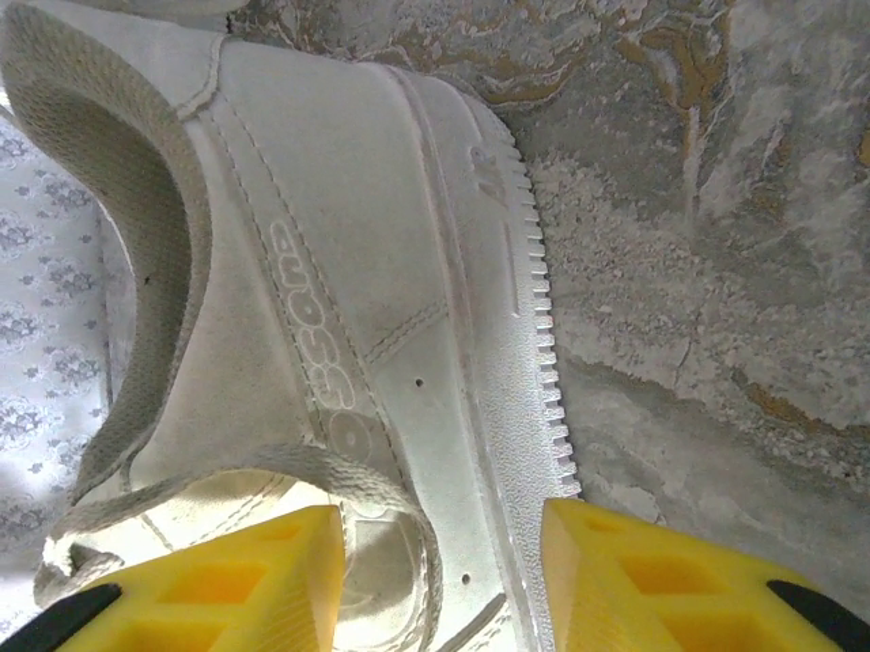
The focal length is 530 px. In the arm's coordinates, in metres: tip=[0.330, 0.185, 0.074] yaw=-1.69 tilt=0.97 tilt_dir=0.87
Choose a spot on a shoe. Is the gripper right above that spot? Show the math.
Shoe: pixel (324, 218)
Spot straight below the gripper: (623, 472)
Gap right in the picture ≈ -0.023 m
Gap up in the picture ≈ 0.058 m
Picture right, in the arm's axes = (cos(yaw), sin(yaw)) = (cos(-1.69), sin(-1.69)) = (-0.119, -0.993)
Picture up, in the arm's axes = (-sin(yaw), cos(yaw)) = (0.993, -0.119)
Move = gap right · picture right + gap up · picture up = -0.023 · (-0.119, -0.993) + 0.058 · (0.993, -0.119) = (0.060, 0.016) m
Goal = tip + move = (0.330, 0.185) + (0.060, 0.016) = (0.390, 0.201) m
Distance to move = √(0.060² + 0.016²) = 0.062 m
Lined up (within 0.02 m)? 0.062 ≥ 0.02, so no
